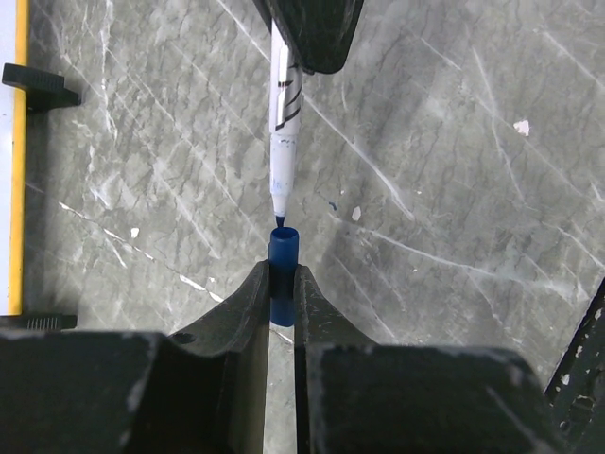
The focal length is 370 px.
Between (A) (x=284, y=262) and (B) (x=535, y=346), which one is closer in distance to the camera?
(A) (x=284, y=262)

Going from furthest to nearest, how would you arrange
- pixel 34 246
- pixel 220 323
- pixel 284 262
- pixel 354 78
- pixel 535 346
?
pixel 34 246 → pixel 354 78 → pixel 535 346 → pixel 284 262 → pixel 220 323

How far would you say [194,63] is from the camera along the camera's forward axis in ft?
0.801

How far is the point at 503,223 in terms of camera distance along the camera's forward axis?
0.206 metres

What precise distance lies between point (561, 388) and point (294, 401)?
0.206m

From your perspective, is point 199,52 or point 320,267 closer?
point 320,267

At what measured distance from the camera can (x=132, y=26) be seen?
0.254 metres

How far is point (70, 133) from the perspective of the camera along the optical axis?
0.830 feet

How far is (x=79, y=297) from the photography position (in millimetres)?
240

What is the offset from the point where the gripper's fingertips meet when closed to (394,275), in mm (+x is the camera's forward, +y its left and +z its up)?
(63, -59, -9)

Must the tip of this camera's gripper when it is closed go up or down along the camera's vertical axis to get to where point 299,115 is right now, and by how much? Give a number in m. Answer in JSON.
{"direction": "up", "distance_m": 0.054}

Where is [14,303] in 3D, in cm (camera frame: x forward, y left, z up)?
(22.0, 17.2, -4.4)

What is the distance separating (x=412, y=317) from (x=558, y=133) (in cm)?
13.2

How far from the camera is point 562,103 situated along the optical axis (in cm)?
20.7

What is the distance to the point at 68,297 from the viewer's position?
24.2 centimetres

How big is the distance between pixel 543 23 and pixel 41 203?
0.338 m

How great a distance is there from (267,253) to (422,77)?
0.141 m

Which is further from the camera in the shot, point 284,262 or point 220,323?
point 284,262

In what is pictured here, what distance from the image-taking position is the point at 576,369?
19.3 centimetres

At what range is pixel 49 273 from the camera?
24.5 centimetres

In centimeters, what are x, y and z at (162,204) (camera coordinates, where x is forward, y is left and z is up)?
(23.8, 9.0, 1.6)

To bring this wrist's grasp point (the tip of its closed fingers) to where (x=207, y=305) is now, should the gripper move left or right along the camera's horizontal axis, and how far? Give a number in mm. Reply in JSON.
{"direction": "left", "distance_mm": 52}

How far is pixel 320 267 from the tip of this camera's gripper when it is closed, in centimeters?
7.2

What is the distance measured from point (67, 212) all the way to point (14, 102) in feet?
0.243

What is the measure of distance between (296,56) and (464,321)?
168mm

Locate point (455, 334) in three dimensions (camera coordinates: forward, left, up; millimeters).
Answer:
(205, -86, -58)

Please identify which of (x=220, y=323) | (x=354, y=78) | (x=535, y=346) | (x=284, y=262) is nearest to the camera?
(x=220, y=323)
